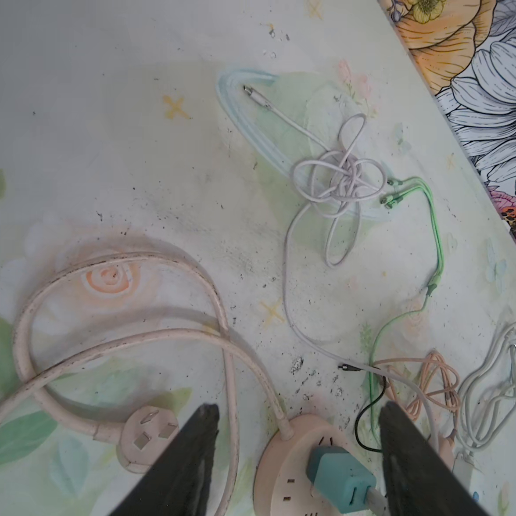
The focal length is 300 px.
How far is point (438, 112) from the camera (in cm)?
50.5
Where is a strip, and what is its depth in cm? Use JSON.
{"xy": [289, 455], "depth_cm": 25.6}
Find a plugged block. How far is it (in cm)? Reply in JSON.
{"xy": [340, 478], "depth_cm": 23.7}
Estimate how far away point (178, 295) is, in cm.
23.5
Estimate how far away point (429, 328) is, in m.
0.454
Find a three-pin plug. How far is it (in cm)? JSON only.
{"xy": [149, 433], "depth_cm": 19.5}
